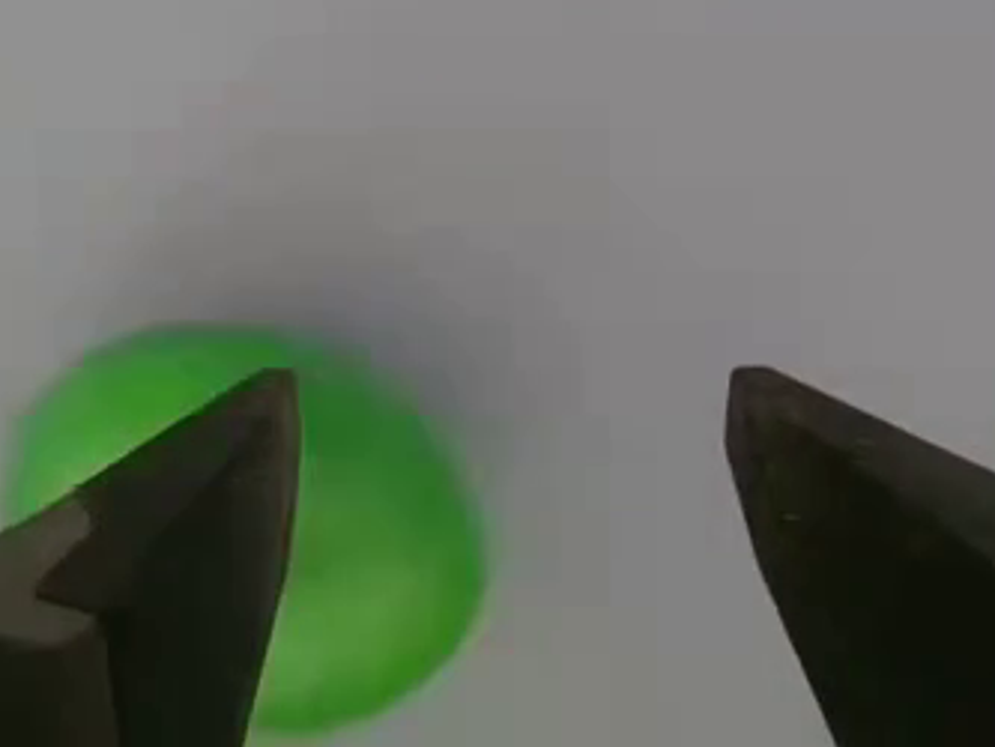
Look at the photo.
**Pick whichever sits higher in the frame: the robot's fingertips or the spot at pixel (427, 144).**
The spot at pixel (427, 144).

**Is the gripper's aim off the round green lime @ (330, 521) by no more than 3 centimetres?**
No.

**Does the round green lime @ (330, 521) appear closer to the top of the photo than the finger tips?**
No.

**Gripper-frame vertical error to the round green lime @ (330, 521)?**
Down 4.2 centimetres.

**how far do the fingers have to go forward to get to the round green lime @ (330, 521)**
Approx. 3.8 centimetres.

